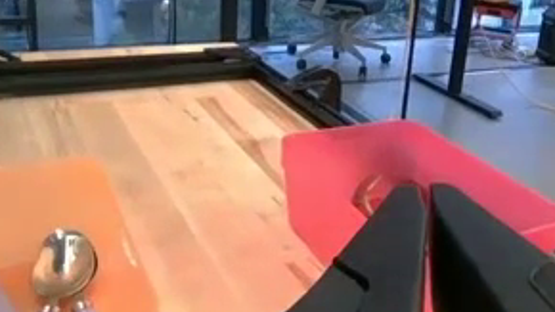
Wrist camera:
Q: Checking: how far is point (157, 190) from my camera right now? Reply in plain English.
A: In this image, the depth of point (157, 190) is roughly 53.4 centimeters.
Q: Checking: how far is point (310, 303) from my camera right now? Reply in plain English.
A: In this image, the depth of point (310, 303) is roughly 6.6 centimeters.
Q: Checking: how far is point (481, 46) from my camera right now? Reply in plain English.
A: In this image, the depth of point (481, 46) is roughly 448.6 centimeters.
